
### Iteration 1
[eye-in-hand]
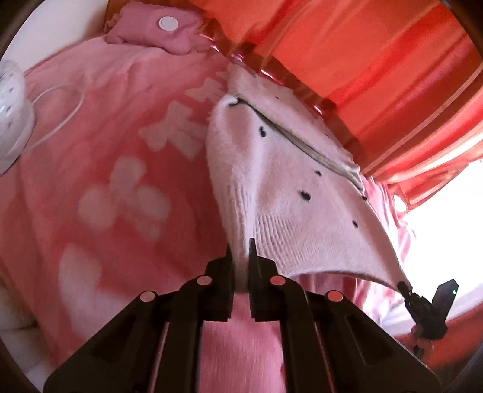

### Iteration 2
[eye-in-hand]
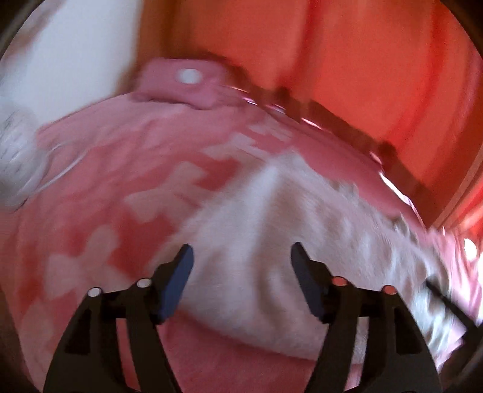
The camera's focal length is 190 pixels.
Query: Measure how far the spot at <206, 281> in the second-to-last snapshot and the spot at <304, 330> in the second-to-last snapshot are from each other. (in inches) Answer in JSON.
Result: {"answer_in": 1.9}
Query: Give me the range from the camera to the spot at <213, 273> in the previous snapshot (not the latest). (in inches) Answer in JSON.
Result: {"answer_in": 3.4}
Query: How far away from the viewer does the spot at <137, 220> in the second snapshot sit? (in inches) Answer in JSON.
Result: {"answer_in": 7.3}
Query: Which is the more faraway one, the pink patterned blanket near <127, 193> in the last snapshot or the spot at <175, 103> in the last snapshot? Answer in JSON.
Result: {"answer": "spot at <175, 103> in the last snapshot"}
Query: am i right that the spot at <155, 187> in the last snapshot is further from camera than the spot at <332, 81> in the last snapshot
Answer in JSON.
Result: {"answer": false}
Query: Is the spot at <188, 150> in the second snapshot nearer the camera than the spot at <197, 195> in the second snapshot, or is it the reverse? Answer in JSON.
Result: {"answer": "spot at <197, 195> in the second snapshot"}
